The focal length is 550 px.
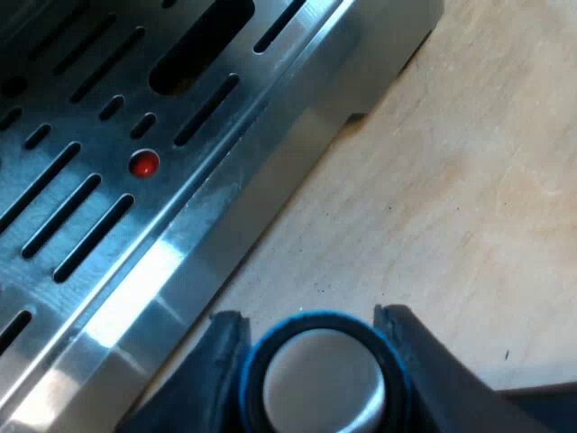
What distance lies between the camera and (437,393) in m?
0.082

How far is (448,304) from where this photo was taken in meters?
0.221

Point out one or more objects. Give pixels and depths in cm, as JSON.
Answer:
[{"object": "espresso machine", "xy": [270, 171], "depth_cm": 20.6}, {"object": "bench", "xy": [433, 180], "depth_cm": 24.5}, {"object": "tamper", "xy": [320, 383], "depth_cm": 8.0}]

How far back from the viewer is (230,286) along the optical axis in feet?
0.761

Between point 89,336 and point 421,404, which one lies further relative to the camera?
point 89,336

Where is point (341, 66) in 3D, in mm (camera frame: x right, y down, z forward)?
(18, -64, 216)

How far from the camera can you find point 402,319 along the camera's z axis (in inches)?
4.23

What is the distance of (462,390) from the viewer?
0.267 ft

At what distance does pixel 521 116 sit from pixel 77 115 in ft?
0.631

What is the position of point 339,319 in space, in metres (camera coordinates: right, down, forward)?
(0.007, 0.014, 0.085)

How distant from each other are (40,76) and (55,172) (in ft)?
0.153

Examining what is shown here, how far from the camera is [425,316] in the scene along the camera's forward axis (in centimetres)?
21.9

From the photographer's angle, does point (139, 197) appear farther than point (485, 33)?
No

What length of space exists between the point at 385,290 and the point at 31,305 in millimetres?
131

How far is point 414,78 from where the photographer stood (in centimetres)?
26.9

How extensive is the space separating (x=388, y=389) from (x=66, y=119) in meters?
0.170

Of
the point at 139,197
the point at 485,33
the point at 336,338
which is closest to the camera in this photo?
the point at 336,338

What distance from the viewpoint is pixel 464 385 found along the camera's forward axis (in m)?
0.083
